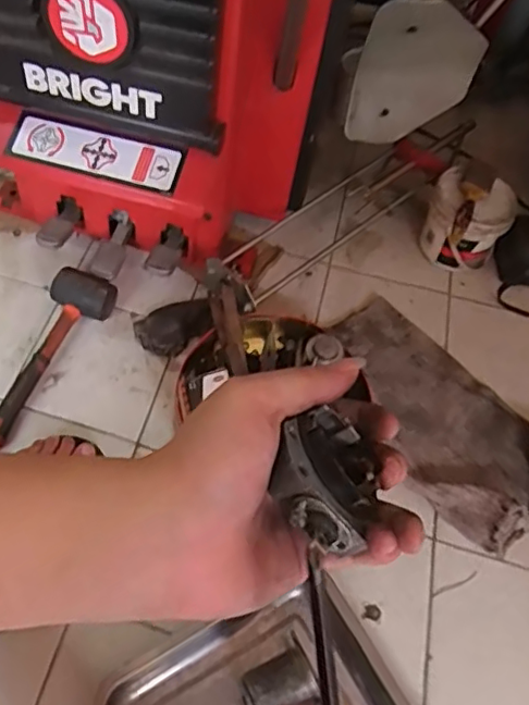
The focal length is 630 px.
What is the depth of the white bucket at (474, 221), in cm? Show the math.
Edges: (494, 175), (429, 262)
Real span ≈ 17.5 cm
Span in the image = √((494 − 429)² + (262 − 175)²) = 109 px
Depth = focal length × real span ÷ span in the image = 630 × 17.5 ÷ 109 = 101.1 cm
